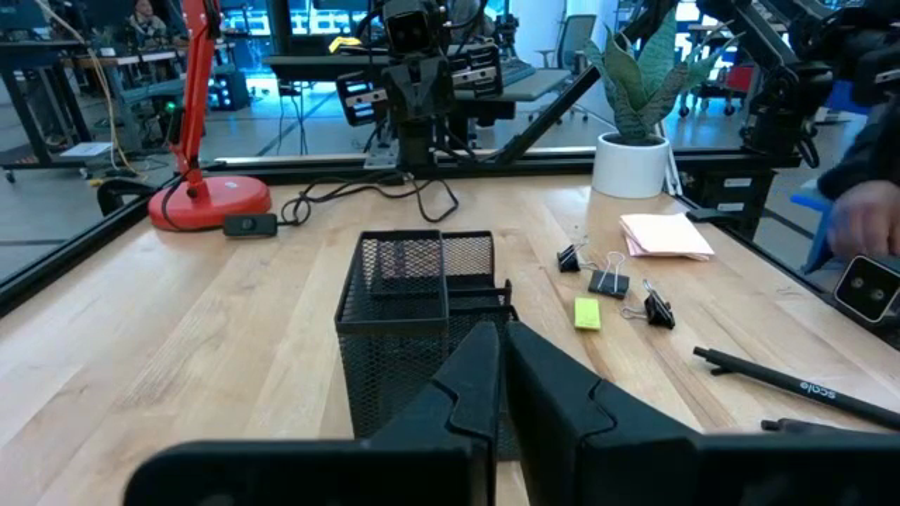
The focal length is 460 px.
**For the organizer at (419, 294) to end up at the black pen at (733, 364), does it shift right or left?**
right

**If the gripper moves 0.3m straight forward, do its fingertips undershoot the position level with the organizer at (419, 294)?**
nope

